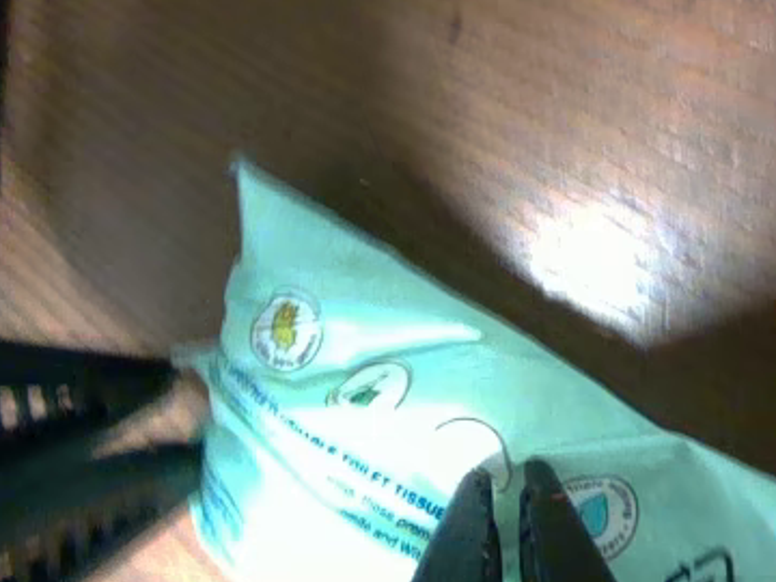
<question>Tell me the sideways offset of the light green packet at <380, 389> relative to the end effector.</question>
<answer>With respect to the gripper tips, the lateral displacement of the light green packet at <380, 389> is 0.018 m left.</answer>
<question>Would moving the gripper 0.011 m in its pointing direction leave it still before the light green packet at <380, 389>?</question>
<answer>yes</answer>
